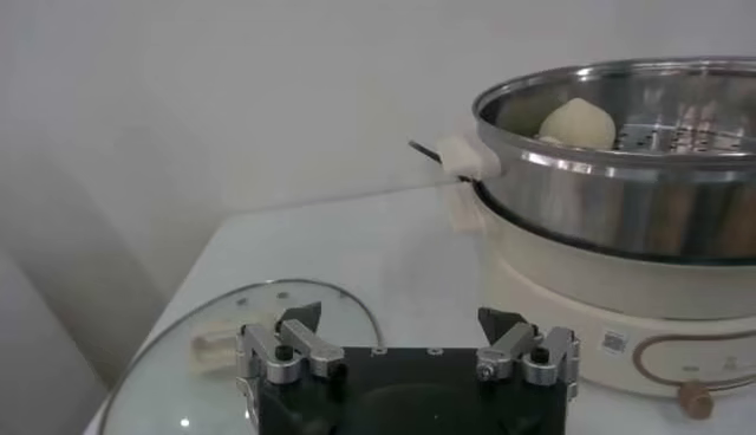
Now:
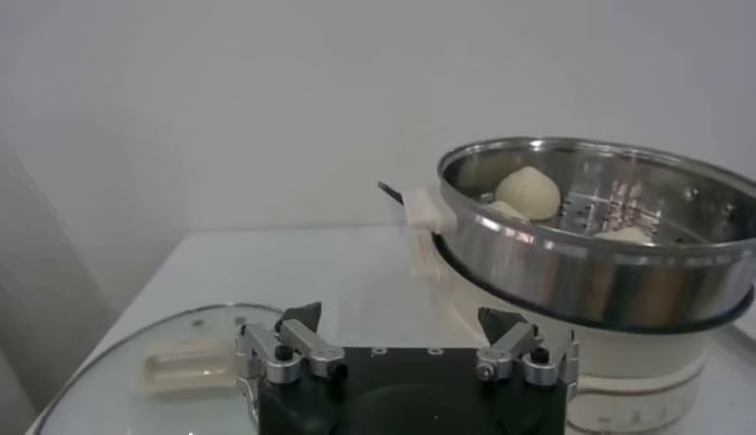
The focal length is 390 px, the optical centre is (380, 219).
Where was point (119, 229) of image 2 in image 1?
[162, 220]
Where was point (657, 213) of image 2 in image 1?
[738, 132]
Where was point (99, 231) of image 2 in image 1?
[144, 223]
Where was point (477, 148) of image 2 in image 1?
[515, 85]
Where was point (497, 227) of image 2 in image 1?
[548, 161]
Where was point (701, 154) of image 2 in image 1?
out of view
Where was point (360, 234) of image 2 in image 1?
[397, 199]
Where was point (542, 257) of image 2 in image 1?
[604, 187]
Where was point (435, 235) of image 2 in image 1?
[476, 184]
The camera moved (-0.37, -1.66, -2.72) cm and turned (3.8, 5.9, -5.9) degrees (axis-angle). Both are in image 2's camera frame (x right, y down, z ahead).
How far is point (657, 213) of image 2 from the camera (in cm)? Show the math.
Same point in image 1: (738, 132)
Lens distortion: small
With the camera's turn undone = (738, 132) rotated by (-3.8, -5.9, 5.9) degrees = (672, 197)
Parallax in y = 197 - 213 = -16 px
Pixels from centre = 197 - 219 = -22 px
Depth = (focal length * move down - pixels from centre * move ahead) / parallax = (390 * (-1.66) - (-22) * (-2.72)) / (-16) = (-647.4 - 59.84) / (-16) = -707.24 / (-16) = 44.2 cm
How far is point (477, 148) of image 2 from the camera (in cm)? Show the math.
Same point in image 1: (515, 85)
Lens distortion: small
With the camera's turn undone = (515, 85) rotated by (-3.8, -5.9, 5.9) degrees = (480, 129)
Parallax in y = 129 - 148 = -19 px
Pixels from centre = 129 - 219 = -90 px
Depth = (focal length * move down - pixels from centre * move ahead) / parallax = (390 * (-1.66) - (-90) * (-2.72)) / (-19) = (-647.4 - 244.8) / (-19) = -892.2 / (-19) = 47.0 cm
